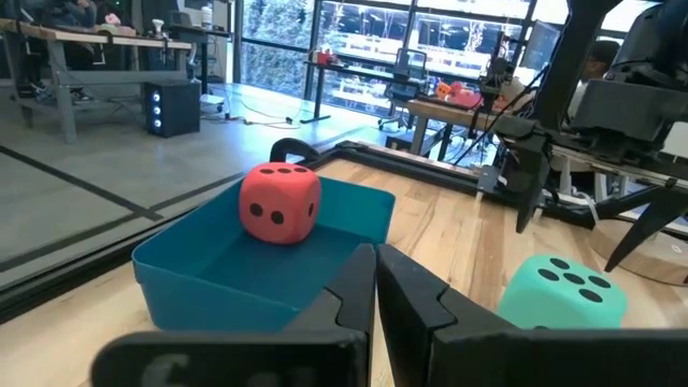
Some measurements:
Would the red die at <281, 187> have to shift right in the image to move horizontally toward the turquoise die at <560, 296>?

yes

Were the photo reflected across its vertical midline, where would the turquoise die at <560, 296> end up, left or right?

left

